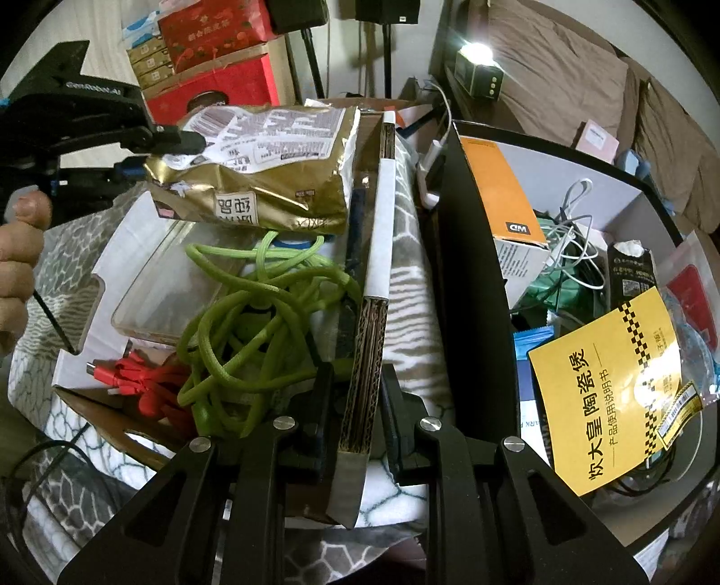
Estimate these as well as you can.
The distance from the camera to point (340, 86) is 82.4 centimetres.
Relative to the camera, point (206, 142) sits at a depth of 13.9 centimetres.
The depth at point (172, 305) is 15.1 centimetres.
